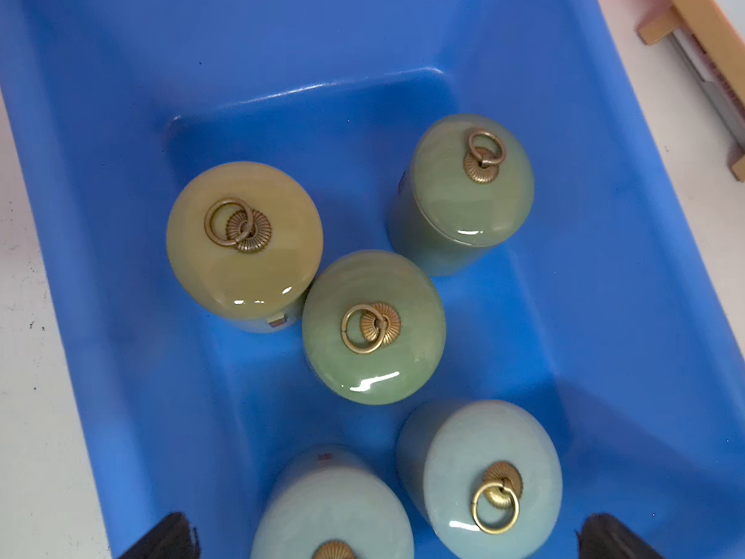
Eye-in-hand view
[request] Is the left half of the image free of the tea canister at pixel column 243, row 240?
[reply] no
[request] Trimming one side off the image so that the part of the blue basket at pixel column 178, row 59 is cut out, which side goes, the left or right?
[reply] left
[request] Supposing the image were spun a quarter turn four times, would the olive canister at pixel column 373, row 316 lie to the left or right of the tea canister at pixel column 243, row 240?
[reply] right
